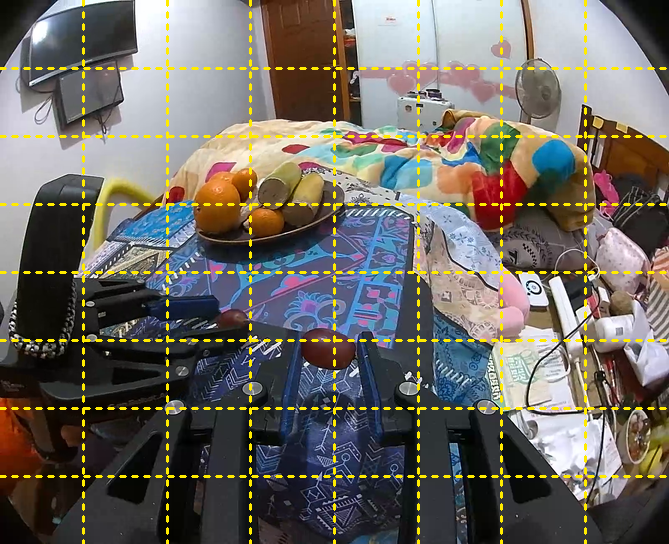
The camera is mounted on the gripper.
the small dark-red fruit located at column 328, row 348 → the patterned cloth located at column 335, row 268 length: 125 mm
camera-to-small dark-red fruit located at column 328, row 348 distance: 117 mm
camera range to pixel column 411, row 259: 237 mm
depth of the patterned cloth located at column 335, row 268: 235 mm
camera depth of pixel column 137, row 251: 315 mm
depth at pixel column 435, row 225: 381 mm
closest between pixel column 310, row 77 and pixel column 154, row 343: Pixel column 154, row 343
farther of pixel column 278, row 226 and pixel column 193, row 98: Pixel column 193, row 98
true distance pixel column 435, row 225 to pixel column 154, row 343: 395 mm
